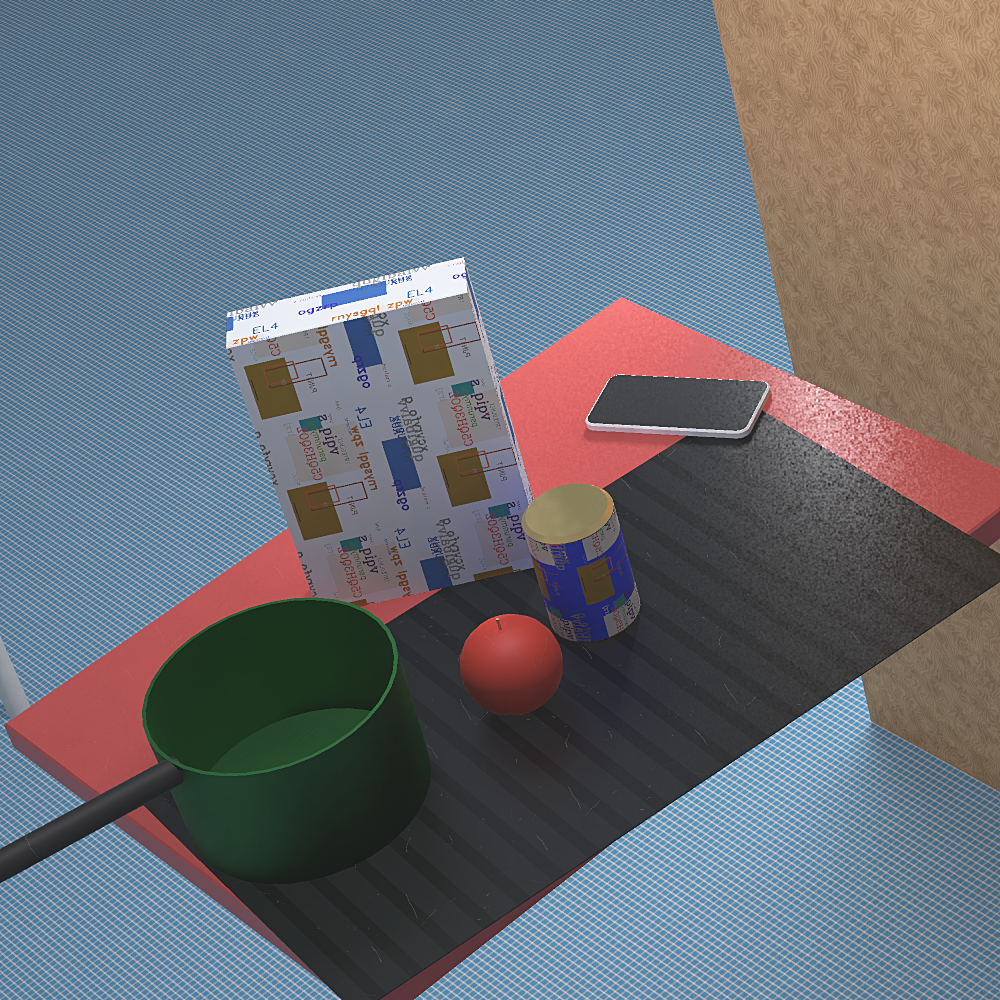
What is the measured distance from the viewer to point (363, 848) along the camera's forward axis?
238.2 centimetres

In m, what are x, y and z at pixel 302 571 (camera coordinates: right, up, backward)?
(-0.167, -0.061, -2.693)

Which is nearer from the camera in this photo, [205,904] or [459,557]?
[459,557]

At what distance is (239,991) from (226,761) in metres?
0.836

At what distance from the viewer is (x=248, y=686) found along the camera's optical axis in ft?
8.229

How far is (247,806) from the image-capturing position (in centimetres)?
233.9

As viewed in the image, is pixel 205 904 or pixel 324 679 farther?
pixel 205 904

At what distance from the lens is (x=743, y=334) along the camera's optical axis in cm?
400.9

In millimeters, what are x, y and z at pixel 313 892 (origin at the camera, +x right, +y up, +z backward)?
(-139, -293, -2373)

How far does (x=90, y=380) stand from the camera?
4283 mm

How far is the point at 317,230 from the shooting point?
14.610 feet

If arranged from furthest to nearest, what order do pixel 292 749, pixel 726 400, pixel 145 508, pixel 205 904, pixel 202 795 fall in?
pixel 145 508
pixel 205 904
pixel 726 400
pixel 292 749
pixel 202 795

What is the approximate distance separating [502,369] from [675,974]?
1.126 metres

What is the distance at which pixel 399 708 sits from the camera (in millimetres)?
2375

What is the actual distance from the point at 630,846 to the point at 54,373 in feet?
4.435

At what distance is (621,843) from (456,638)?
813 mm

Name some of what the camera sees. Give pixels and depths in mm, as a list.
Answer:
- can (581,563): 2473 mm
- box (385,434): 2532 mm

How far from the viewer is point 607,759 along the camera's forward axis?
2413 millimetres
